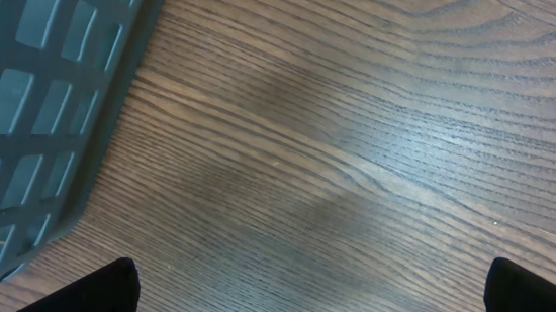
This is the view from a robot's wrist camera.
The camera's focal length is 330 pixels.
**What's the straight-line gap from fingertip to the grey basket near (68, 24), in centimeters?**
The fingertips are 14.2cm from the grey basket near (68, 24).

